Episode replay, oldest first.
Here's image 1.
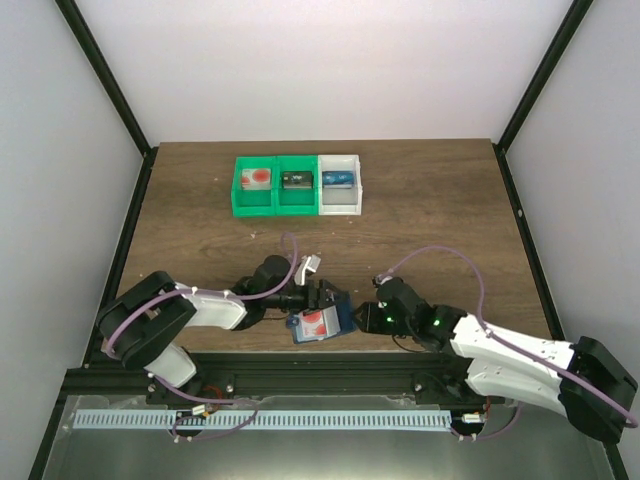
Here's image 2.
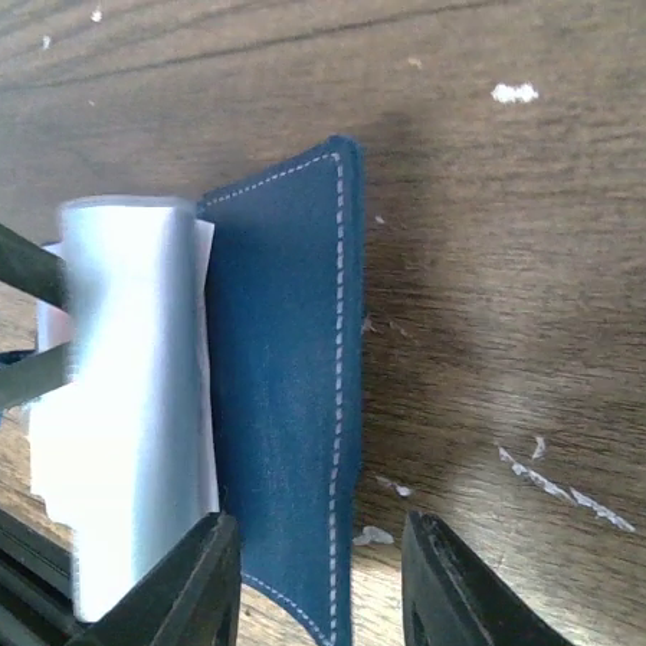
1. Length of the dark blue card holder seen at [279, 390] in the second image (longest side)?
9.6 centimetres
